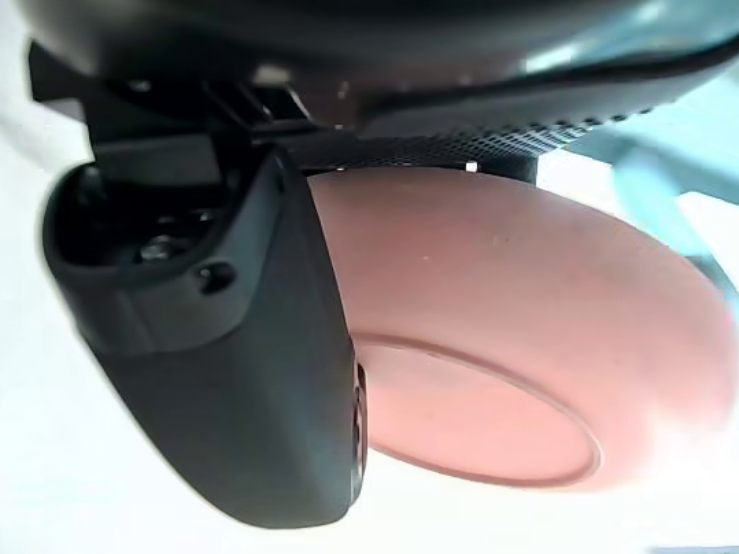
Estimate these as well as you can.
Of point 653,407 and point 210,438, the shallower in depth is point 210,438.
Between point 347,274 and point 462,398, the more distant from the lens is point 462,398.
From the camera's viewpoint, the closer of point 309,517 and point 213,183 is point 213,183.
The vector from point 309,517 to point 213,183 has a length of 7 centimetres.
The camera sees point 635,321 at a depth of 9 centimetres.
Between point 347,274 and point 462,398, the distance is 6 centimetres.
